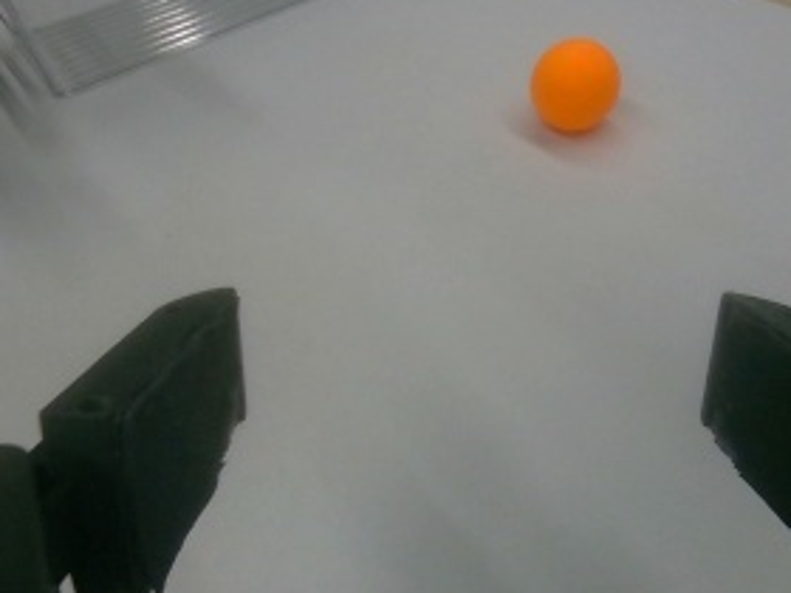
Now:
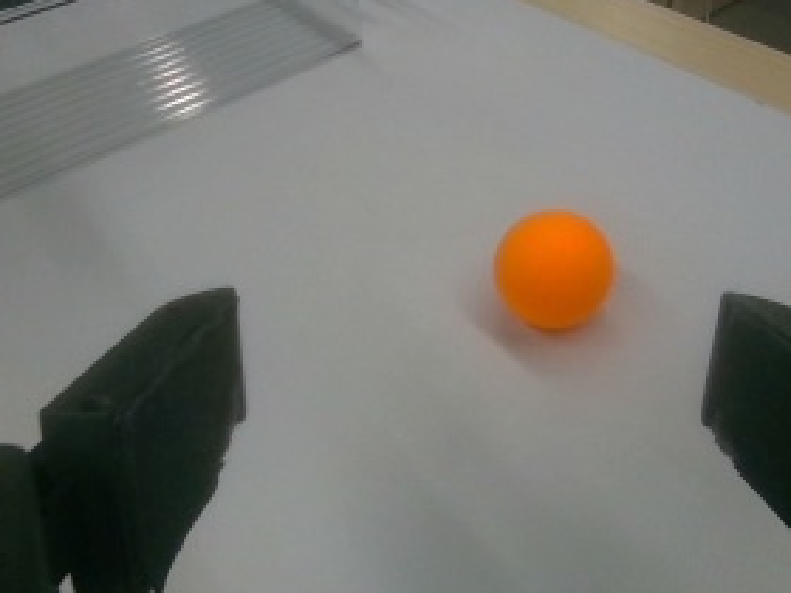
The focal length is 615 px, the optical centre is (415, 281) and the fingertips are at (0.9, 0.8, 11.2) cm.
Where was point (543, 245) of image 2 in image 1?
[567, 63]
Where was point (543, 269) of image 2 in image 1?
[566, 81]
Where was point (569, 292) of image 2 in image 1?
[585, 98]
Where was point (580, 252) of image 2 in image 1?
[595, 69]
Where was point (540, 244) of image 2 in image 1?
[565, 63]
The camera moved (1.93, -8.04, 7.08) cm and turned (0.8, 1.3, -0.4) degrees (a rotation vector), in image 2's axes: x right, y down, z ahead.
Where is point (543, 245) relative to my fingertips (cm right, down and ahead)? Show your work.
Same point in image 1: (567, 63)
Lens distortion: small
Corrected for the turn = (567, 63) rotated by (-0.8, -1.3, 0.4) degrees = (553, 75)
Disparity in y = 75 - 245 = -170 px
Pixels from centre = 75 - 281 = -206 px
Depth = (focal length * move down - pixels from centre * move ahead) / disparity = (615 * (-8.04) - (-206) * 7.08) / (-170) = (-4944.6 - (-1458.48)) / (-170) = -3486.12 / (-170) = 20.5 cm
Right of the camera = (x - centre x) * depth / focal length = (543 - 415) * 20.5 / 615 = 4.3 cm
Down from the camera = (y - centre y) * depth / focal length = (245 - 281) * 20.5 / 615 = -1.2 cm
From the fingertips = (right, down, depth) - fingertips = (4.3, -1.2, 20.5) - (0.9, 0.8, 11.2) = (3.4, -2.0, 9.3) cm
If I closed now, would that point be between the fingertips? no
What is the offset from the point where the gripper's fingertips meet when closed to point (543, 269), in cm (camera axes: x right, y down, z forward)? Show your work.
Same point in image 1: (566, 81)
Lens distortion: small
Corrected for the turn = (566, 81) rotated by (-0.8, -1.3, 0.4) degrees = (552, 92)
Disparity in y = 92 - 269 = -177 px
Pixels from centre = 92 - 281 = -189 px
Depth = (focal length * move down - pixels from centre * move ahead) / disparity = (615 * (-8.04) - (-189) * 7.08) / (-177) = (-4944.6 - (-1338.12)) / (-177) = -3606.48 / (-177) = 20.4 cm
Right of the camera = (x - centre x) * depth / focal length = (543 - 415) * 20.4 / 615 = 4.2 cm
Down from the camera = (y - centre y) * depth / focal length = (269 - 281) * 20.4 / 615 = -0.4 cm
From the fingertips = (right, down, depth) - fingertips = (4.2, -0.4, 20.4) - (0.9, 0.8, 11.2) = (3.3, -1.2, 9.2) cm
If I closed now, would that point be between the fingertips? no
